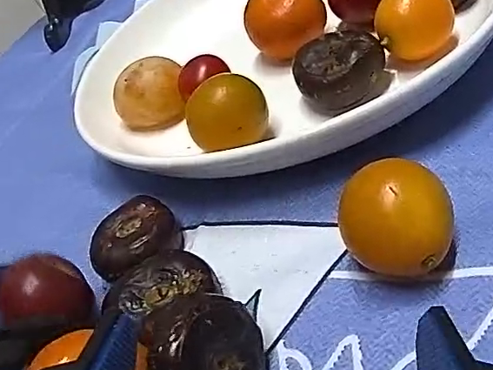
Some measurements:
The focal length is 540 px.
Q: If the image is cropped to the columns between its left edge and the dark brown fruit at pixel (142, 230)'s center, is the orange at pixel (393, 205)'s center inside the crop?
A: No
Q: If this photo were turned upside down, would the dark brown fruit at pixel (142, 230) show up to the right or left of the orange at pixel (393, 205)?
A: Right
